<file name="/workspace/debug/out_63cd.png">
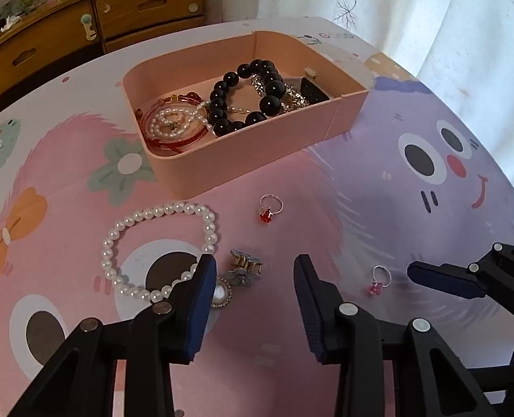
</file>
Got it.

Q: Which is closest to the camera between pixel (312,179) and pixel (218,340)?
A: Pixel (218,340) is nearer.
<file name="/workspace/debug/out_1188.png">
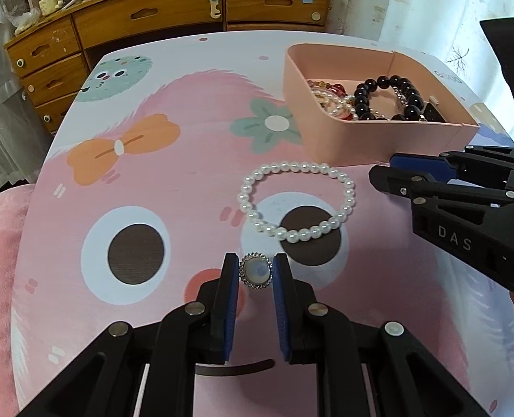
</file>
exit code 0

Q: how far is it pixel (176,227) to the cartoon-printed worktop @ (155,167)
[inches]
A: Just about 2.2 inches.
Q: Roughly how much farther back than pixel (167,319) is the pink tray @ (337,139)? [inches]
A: Roughly 3.4 inches farther from the camera.
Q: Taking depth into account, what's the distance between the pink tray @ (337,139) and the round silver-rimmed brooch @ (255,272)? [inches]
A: I get 4.0 inches.
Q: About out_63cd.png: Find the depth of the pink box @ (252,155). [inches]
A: The camera is 6.6 inches from the pink box @ (252,155).
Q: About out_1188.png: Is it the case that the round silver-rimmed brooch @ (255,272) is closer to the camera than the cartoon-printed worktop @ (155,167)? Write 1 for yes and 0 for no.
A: 1
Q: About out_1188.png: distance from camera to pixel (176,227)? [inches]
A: I'd say 6.0 inches.
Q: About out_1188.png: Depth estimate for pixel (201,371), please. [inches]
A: I'd say 4.4 inches.
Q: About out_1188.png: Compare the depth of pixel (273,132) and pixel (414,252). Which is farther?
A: Pixel (273,132), by depth.
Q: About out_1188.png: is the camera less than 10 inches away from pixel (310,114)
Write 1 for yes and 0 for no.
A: 1
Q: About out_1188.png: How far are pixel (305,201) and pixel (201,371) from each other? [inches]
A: Just about 4.9 inches.
